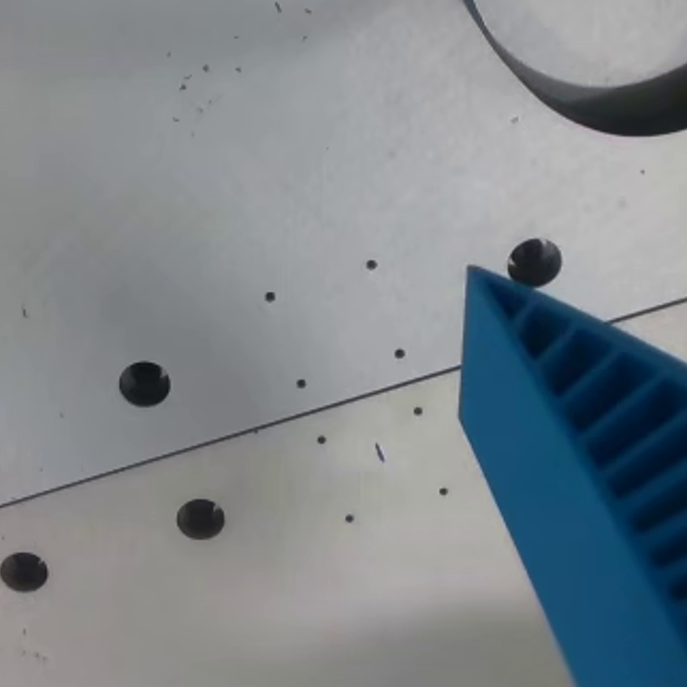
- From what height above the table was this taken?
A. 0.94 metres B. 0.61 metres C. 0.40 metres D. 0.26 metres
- C
